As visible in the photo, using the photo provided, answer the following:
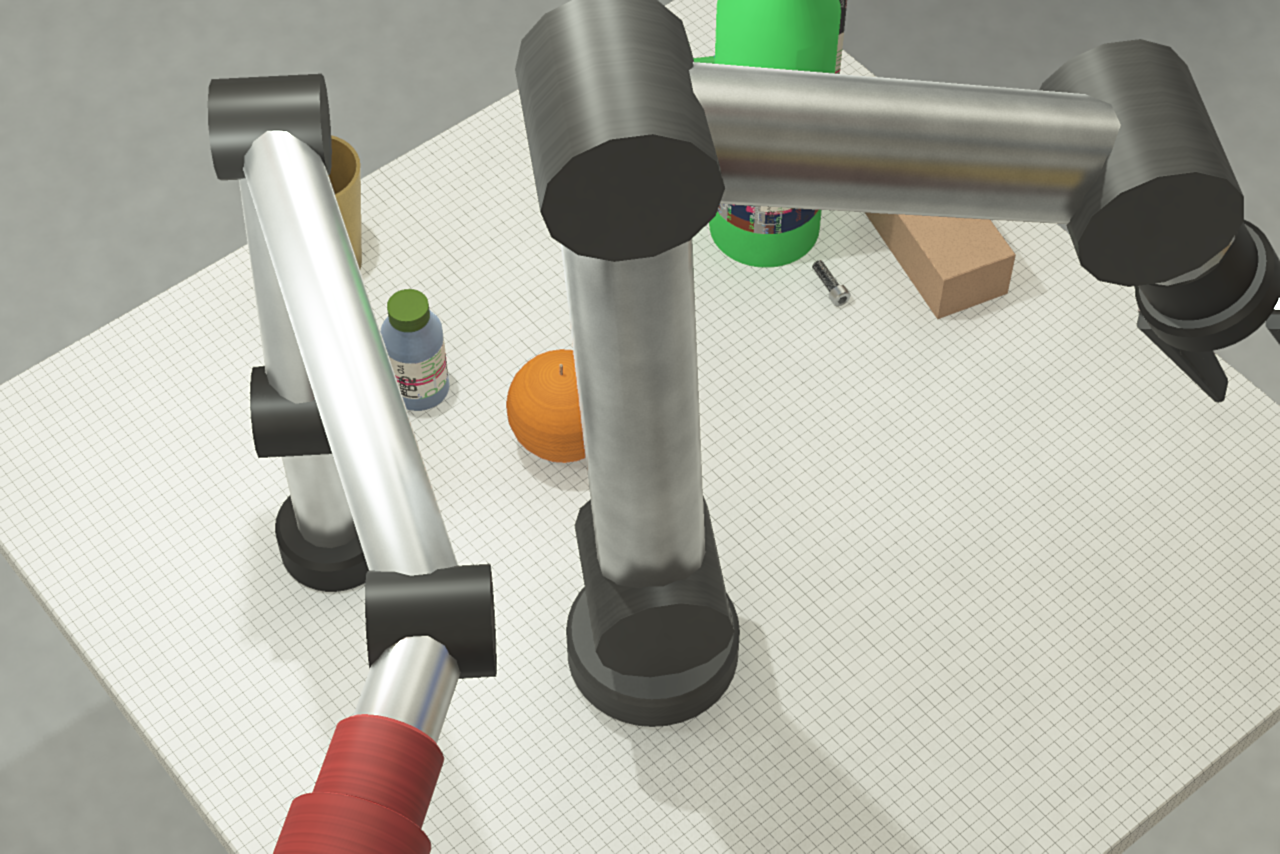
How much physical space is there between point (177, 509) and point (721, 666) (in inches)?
16.45

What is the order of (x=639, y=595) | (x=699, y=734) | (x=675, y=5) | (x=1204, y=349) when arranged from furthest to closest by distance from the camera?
(x=675, y=5) → (x=699, y=734) → (x=639, y=595) → (x=1204, y=349)

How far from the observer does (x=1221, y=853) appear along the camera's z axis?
2.091 metres

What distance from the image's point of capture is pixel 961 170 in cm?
110.4

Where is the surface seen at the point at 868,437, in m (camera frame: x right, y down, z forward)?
(0.169, 0.008, 1.609)

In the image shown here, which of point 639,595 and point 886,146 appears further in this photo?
point 639,595

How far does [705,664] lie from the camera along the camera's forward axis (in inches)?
57.35

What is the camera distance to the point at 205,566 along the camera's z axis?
1545 mm

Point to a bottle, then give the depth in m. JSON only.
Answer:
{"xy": [416, 349], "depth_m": 1.568}

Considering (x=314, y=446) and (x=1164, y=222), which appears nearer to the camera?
(x=1164, y=222)

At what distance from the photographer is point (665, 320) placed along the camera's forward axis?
115.7 cm

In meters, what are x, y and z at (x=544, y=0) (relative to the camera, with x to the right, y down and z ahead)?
(-0.122, -0.545, 2.784)

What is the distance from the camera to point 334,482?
145.3 cm

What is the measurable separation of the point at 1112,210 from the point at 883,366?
1.740 feet

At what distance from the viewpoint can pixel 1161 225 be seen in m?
1.141

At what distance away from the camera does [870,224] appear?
1731 mm

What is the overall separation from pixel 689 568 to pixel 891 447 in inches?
11.42

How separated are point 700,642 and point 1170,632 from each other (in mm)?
346
